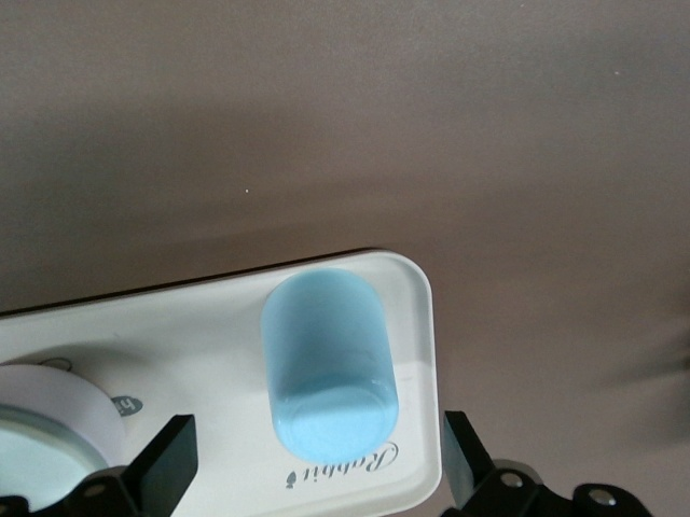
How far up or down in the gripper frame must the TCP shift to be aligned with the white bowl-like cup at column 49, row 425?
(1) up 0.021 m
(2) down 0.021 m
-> 2
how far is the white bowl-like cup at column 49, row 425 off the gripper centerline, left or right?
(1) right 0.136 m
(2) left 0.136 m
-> 2
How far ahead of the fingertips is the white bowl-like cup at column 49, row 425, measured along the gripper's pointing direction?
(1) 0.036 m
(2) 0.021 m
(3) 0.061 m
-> 1
